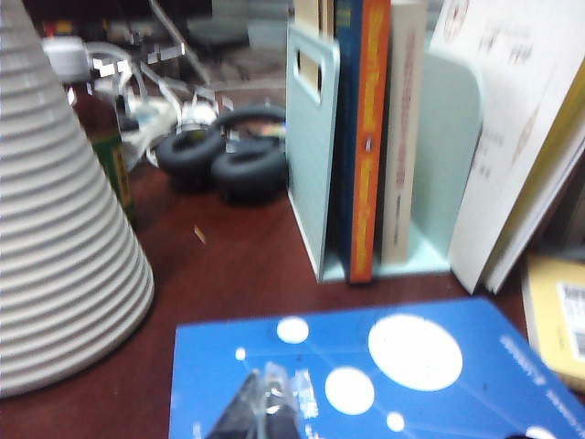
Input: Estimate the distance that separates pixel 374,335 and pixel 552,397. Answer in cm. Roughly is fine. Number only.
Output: 10
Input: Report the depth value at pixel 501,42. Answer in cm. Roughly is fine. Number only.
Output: 32
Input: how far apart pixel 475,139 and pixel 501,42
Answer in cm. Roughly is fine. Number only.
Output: 7
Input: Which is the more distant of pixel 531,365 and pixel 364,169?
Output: pixel 364,169
